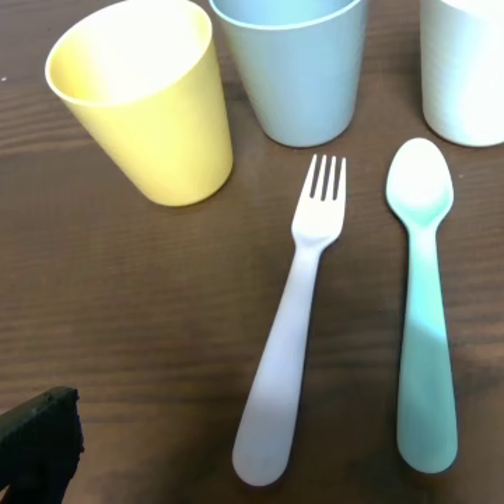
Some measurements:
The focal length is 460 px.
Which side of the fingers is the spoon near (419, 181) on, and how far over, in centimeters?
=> Right: 6.8 centimeters
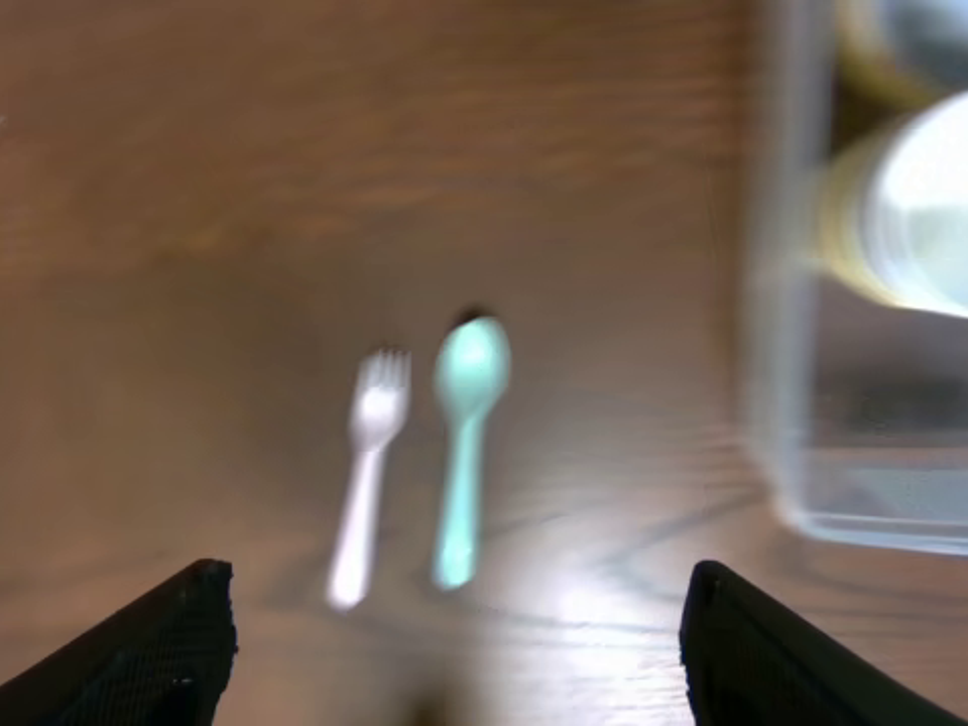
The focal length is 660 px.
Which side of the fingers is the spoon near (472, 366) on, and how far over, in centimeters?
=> Right: 1.4 centimeters
